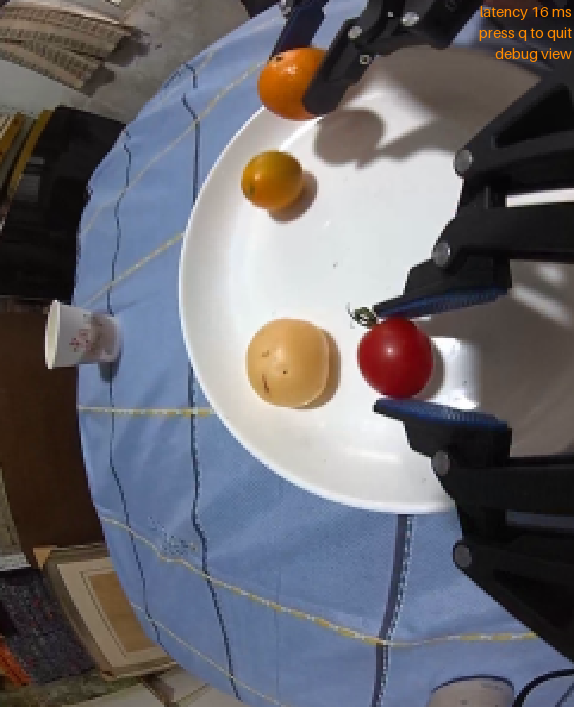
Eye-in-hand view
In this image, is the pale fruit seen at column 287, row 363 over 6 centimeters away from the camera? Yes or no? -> Yes.
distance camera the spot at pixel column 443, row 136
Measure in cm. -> It's about 12.5 centimeters away.
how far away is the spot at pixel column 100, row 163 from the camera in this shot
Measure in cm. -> 42.8 centimeters.
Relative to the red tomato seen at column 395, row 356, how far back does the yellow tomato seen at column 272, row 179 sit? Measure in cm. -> 5.1 centimeters farther.
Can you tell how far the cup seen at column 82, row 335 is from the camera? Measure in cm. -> Maybe 27.1 centimeters.
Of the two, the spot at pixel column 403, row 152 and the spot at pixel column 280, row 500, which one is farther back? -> The spot at pixel column 280, row 500 is farther.
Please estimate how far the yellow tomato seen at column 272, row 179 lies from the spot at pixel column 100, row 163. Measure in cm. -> Around 51.6 centimeters, point to point.
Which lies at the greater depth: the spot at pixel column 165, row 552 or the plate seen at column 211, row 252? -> The spot at pixel column 165, row 552 is farther.
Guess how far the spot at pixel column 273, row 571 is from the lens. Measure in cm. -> Roughly 18.1 centimeters from the viewpoint.
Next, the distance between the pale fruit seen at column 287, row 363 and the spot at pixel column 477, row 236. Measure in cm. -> Straight line: 9.5 centimeters.
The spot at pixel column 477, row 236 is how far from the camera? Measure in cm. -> The spot at pixel column 477, row 236 sits about 6.1 centimeters away.
